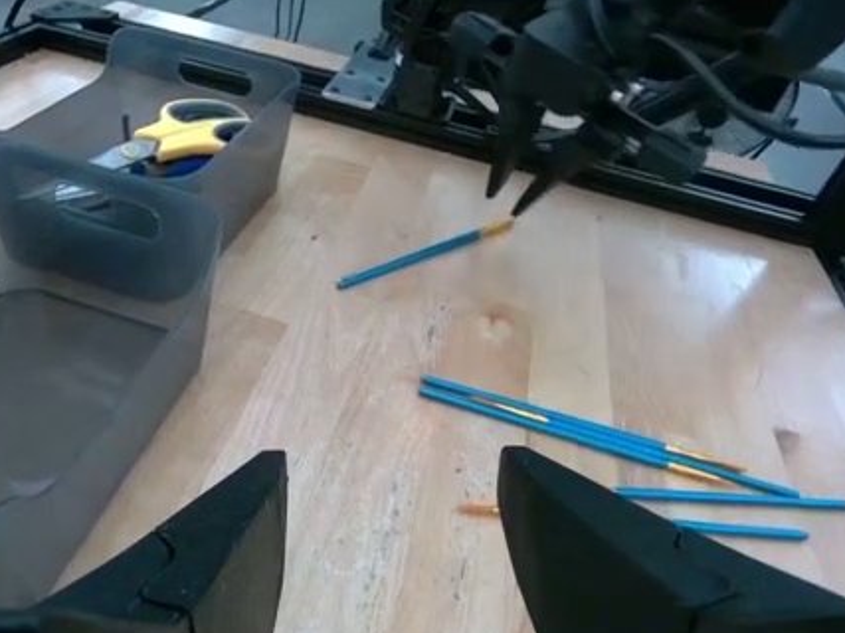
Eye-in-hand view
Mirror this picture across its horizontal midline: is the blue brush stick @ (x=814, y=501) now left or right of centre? right
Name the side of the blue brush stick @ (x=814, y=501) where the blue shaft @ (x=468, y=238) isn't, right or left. right
